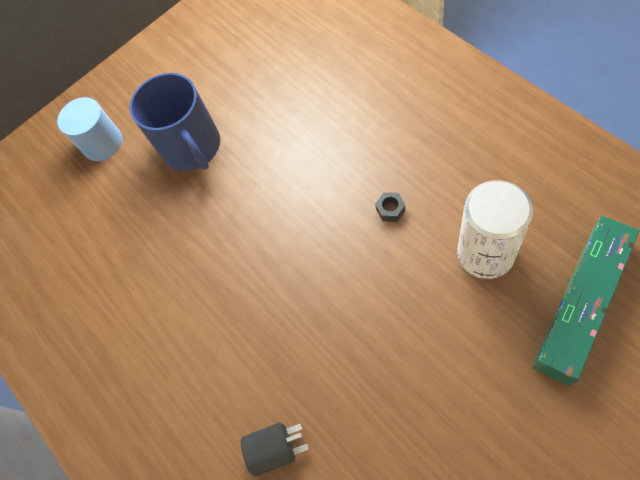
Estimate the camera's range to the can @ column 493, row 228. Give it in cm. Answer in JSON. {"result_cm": 58}
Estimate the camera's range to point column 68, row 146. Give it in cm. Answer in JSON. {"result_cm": 85}
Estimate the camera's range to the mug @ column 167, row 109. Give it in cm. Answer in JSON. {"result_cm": 81}
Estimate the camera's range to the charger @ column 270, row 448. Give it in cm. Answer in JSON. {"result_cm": 60}
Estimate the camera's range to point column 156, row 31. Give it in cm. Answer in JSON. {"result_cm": 92}
